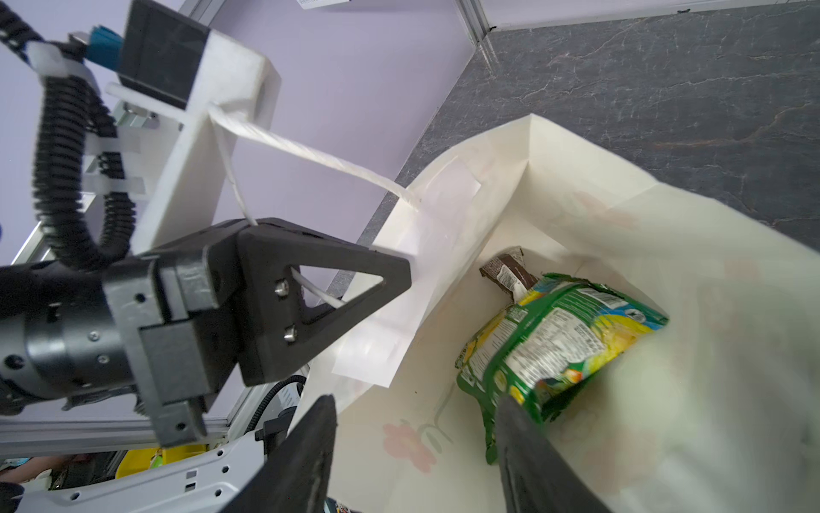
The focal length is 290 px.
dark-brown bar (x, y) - x=505, y=270
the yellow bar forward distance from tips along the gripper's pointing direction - not in view
